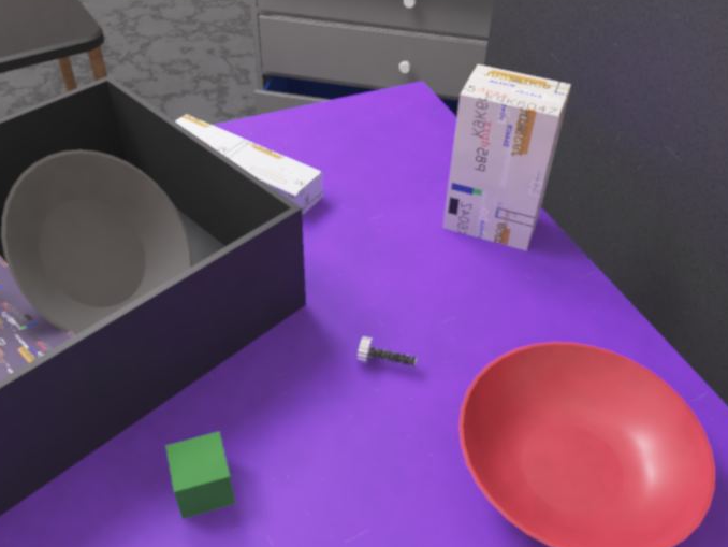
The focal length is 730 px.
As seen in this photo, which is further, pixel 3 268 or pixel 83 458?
pixel 3 268

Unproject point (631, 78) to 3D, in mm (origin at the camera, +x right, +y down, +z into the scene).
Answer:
(286, -207, 782)

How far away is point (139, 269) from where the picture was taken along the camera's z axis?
69.2 cm

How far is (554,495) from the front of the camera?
22.19 inches

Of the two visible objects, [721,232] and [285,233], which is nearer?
[285,233]

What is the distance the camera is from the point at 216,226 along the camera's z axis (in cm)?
74.8

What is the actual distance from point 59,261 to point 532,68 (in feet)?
2.049

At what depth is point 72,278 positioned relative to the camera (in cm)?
63.9

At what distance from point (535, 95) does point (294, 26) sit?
126.6 centimetres

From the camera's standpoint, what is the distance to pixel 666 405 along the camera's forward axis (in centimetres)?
58.8

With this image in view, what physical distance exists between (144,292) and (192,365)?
105 millimetres

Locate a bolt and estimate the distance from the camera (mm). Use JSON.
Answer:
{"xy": [382, 354], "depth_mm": 645}

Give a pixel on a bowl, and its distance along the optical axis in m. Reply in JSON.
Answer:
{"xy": [586, 450], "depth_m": 0.593}

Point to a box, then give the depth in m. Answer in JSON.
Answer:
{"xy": [503, 154], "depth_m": 0.700}

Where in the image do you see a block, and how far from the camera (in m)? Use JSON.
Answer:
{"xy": [200, 475], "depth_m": 0.529}

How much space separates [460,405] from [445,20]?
4.293 ft

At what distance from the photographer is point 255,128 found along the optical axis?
3.007ft

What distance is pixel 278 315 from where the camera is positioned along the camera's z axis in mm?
679

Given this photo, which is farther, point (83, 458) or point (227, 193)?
point (227, 193)

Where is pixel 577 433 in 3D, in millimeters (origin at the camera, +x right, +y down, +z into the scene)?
(175, 132, 604)

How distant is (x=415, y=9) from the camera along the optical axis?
5.638 ft
